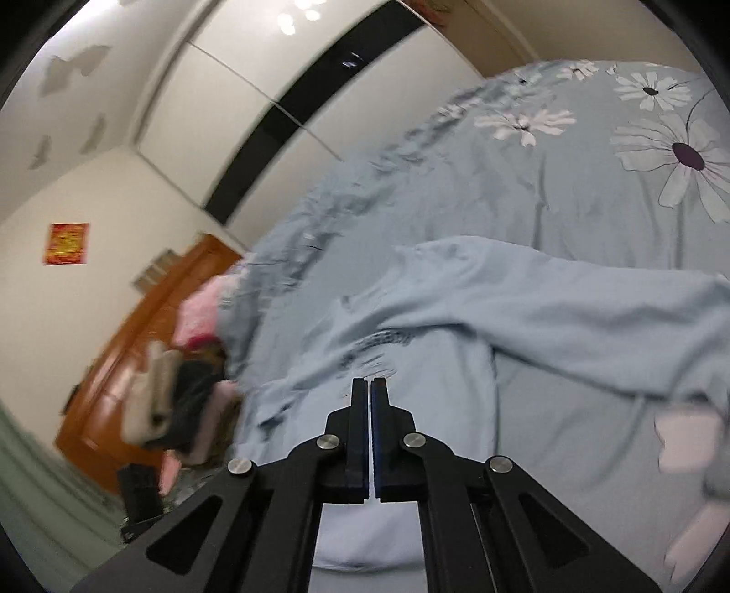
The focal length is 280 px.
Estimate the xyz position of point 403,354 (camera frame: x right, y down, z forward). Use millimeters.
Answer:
(44, 46, 315)

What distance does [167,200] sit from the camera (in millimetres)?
1692

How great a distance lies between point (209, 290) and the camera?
96.1 cm

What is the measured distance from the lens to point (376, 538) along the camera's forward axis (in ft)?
0.57

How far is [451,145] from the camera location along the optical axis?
58.9 cm

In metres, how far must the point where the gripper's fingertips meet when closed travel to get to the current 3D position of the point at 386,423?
0.04

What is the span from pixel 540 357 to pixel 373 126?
169.0cm

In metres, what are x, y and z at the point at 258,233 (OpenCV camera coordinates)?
(-0.821, -0.630, 2.025)

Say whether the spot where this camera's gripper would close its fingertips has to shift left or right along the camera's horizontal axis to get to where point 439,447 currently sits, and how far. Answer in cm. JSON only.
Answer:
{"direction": "right", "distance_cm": 2.2}

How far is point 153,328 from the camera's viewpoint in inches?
47.28

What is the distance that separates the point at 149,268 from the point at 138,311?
399 mm

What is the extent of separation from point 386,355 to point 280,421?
9.49 inches

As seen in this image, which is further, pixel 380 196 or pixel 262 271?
pixel 262 271

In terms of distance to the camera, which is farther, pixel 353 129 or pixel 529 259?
pixel 353 129

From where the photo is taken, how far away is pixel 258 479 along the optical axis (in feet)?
0.21

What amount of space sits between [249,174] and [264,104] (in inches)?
20.94

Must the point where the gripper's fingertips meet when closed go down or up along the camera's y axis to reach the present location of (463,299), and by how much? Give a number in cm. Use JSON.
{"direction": "up", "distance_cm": 5.0}

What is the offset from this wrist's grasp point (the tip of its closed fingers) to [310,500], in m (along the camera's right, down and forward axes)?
(-0.014, 0.009, -0.073)

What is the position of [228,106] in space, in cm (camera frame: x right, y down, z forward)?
(-91.0, -139.3, 134.1)

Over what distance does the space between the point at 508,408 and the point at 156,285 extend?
5.952 feet

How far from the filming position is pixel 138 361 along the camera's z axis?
1052 millimetres

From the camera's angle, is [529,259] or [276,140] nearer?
[529,259]

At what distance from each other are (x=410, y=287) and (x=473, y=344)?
0.12m

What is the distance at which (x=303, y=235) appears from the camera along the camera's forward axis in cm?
89.1

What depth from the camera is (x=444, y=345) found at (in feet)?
0.89

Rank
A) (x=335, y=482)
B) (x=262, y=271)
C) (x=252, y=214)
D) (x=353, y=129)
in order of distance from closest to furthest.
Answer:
(x=335, y=482) < (x=262, y=271) < (x=353, y=129) < (x=252, y=214)

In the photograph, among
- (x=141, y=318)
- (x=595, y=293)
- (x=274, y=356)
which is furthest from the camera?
(x=141, y=318)
